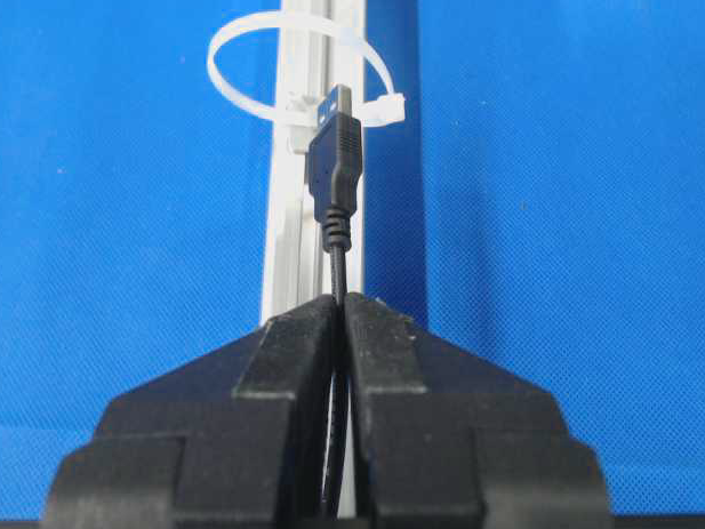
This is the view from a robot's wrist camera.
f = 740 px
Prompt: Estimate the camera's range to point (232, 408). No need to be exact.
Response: 0.08 meters

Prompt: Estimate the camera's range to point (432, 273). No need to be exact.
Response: 0.24 meters

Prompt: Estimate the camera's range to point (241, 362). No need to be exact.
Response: 0.10 meters

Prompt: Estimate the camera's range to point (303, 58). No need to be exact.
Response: 0.23 meters

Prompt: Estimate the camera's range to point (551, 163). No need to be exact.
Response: 0.26 meters

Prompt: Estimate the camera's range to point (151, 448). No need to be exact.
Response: 0.08 meters

